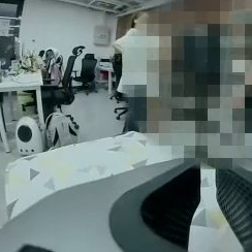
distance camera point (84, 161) I'd estimate 0.73 m.
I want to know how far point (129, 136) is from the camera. Maybe 0.90 m.
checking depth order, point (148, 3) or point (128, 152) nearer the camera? I'd say point (128, 152).
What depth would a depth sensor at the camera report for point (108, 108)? Point (108, 108) sits about 3.52 m away.
